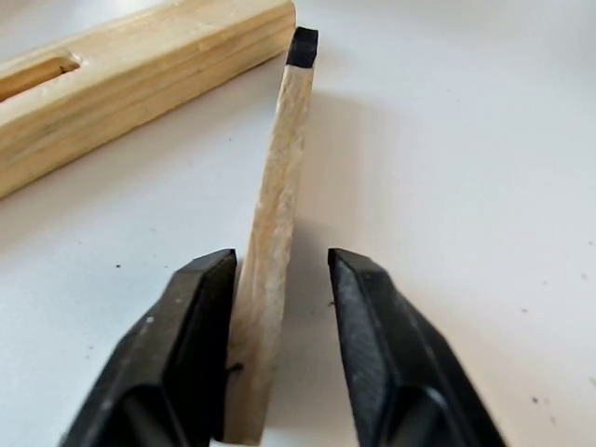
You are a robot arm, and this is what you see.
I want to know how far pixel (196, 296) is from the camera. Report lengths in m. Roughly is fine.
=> about 0.07 m
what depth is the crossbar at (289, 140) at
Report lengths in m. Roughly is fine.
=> about 0.10 m
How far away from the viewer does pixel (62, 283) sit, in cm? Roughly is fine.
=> about 10 cm
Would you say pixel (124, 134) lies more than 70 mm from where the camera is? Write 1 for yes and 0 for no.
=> 1
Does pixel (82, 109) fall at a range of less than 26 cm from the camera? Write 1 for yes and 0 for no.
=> 1
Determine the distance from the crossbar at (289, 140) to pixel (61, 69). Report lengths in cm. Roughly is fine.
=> about 11 cm
